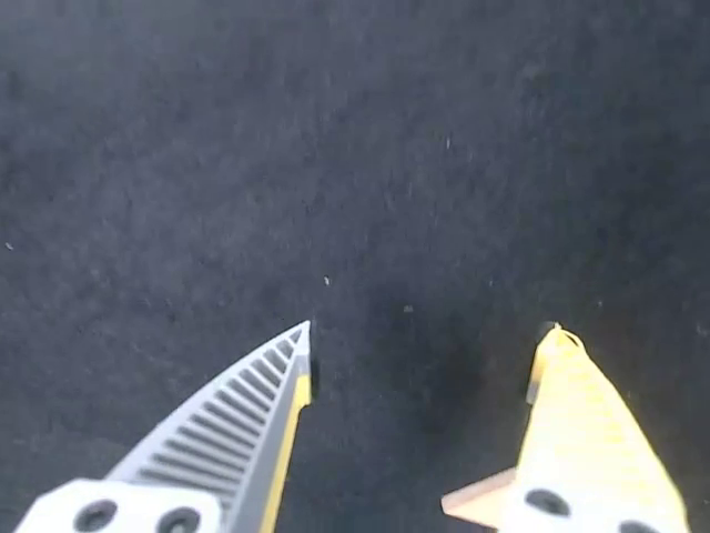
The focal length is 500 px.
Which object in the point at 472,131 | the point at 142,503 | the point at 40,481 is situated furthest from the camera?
the point at 40,481

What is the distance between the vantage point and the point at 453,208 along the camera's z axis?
151 mm

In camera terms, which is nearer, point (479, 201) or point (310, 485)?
point (479, 201)

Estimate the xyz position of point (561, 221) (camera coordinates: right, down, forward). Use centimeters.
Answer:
(6.6, -1.2, 15.2)

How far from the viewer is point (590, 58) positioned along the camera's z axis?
5.60 inches

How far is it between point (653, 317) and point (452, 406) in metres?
0.069

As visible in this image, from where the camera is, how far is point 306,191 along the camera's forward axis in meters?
0.149

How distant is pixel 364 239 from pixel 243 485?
0.087 m

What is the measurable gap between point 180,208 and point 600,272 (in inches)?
5.08

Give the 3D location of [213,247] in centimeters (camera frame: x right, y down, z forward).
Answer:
(-3.9, -0.4, 15.3)

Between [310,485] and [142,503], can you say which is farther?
[310,485]

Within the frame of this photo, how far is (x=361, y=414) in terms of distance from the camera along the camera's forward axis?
166 millimetres

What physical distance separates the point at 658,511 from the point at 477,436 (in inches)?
3.85

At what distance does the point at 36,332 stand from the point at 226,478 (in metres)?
0.110

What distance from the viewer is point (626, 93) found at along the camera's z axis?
0.144m

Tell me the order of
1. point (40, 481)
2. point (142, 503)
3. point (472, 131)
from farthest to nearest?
point (40, 481), point (472, 131), point (142, 503)

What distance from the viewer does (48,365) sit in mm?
161

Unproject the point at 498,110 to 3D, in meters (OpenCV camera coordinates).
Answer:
(0.044, -0.043, 0.145)

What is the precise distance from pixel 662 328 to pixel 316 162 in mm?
120

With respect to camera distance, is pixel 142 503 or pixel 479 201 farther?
pixel 479 201

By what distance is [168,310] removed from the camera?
157 millimetres

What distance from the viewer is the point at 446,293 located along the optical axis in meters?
0.157

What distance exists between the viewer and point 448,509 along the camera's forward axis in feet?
0.573
